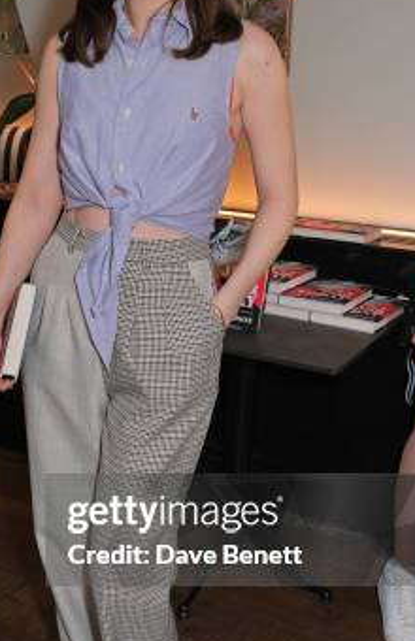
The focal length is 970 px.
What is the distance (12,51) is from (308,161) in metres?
1.21

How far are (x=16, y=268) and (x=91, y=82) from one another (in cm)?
34

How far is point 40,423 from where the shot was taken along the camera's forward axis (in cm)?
157

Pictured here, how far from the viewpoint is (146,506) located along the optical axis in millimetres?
1522

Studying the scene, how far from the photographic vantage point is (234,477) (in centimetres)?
261

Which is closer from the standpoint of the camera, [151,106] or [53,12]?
[151,106]

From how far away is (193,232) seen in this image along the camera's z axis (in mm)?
1508

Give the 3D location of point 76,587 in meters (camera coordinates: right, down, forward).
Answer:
(-0.22, 0.45, 1.63)

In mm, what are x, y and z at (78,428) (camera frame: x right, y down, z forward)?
(-207, 174, 1552)

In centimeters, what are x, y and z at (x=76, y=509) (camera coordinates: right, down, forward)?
(-22, 31, 160)

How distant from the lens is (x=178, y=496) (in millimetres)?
1562

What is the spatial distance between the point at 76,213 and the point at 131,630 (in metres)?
0.68

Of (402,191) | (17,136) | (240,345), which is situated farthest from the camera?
(17,136)

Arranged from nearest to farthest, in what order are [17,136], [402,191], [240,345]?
[240,345] < [402,191] < [17,136]

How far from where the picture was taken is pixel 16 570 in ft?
8.07

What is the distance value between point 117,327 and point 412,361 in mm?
999

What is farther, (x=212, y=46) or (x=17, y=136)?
(x=17, y=136)

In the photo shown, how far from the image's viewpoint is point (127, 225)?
146 centimetres

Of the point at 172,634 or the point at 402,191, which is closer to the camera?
the point at 172,634

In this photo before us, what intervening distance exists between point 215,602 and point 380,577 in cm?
42

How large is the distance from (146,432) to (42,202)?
431 millimetres

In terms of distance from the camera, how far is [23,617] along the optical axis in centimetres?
227

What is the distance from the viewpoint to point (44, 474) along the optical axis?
1585mm
